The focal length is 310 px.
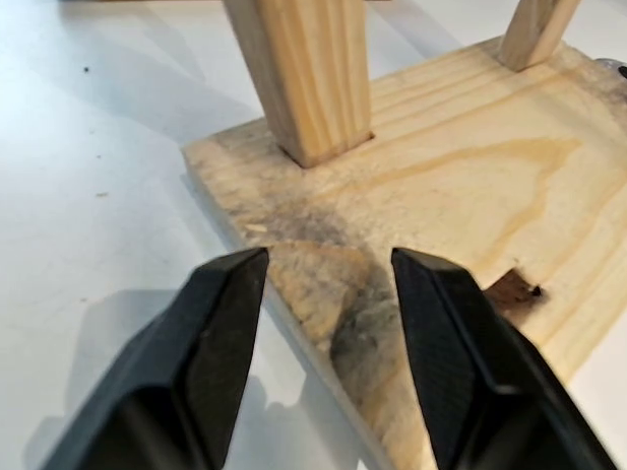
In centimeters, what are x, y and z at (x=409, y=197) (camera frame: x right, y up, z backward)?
(4.0, 1.6, -12.8)

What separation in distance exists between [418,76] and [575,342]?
152 mm

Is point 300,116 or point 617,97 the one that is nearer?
point 300,116

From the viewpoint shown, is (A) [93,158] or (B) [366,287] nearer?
(B) [366,287]

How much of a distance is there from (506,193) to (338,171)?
0.074m

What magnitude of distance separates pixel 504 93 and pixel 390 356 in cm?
16.6

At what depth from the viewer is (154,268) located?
127 millimetres

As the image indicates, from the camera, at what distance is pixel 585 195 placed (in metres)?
0.136

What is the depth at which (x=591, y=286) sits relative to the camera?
0.111 m

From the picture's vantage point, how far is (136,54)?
0.676ft

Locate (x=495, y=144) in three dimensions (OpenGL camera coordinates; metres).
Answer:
(0.088, 0.044, -0.151)

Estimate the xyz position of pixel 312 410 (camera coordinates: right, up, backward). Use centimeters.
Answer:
(0.0, -6.0, -10.3)

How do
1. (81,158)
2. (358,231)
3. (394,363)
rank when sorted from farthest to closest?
(81,158), (358,231), (394,363)

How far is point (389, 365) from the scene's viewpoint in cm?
9.1

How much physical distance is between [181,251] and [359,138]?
0.304ft

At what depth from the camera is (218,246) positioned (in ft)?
0.435

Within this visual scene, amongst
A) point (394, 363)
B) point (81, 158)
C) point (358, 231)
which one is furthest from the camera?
point (81, 158)

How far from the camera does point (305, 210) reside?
122mm

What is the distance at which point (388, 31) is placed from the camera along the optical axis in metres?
0.254

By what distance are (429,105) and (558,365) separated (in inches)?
5.17

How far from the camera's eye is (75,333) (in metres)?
0.113

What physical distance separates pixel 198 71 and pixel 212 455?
8.26 inches
